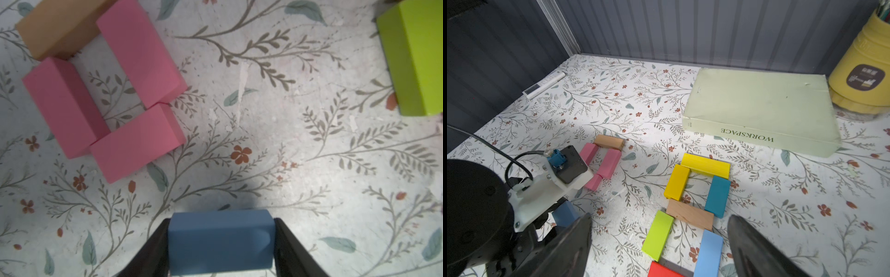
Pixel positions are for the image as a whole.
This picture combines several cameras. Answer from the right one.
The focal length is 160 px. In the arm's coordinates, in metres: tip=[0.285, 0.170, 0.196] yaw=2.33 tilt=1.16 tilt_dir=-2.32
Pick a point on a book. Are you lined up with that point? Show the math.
Book: at (759, 108)
Going straight down, the gripper lands at: (680, 254)
Gap right in the picture ~ 0.183 m
Gap up in the picture ~ 0.226 m
Picture right, in the arm's axes = (cos(yaw), sin(yaw)) = (cos(2.33), sin(2.33)) = (-0.688, 0.725)
Picture up, in the arm's axes = (-sin(yaw), cos(yaw)) = (-0.725, -0.688)
Move = gap right * picture right + gap up * picture up = 0.183 * (-0.688, 0.725) + 0.226 * (-0.725, -0.688) = (-0.290, -0.023) m
Goal = tip + move = (0.285, 0.170) + (-0.290, -0.023) = (-0.005, 0.147) m
Length of the move = sqrt((-0.290)**2 + (-0.023)**2) = 0.291 m
Lined up (within 0.02 m)? 0.291 >= 0.02, so no
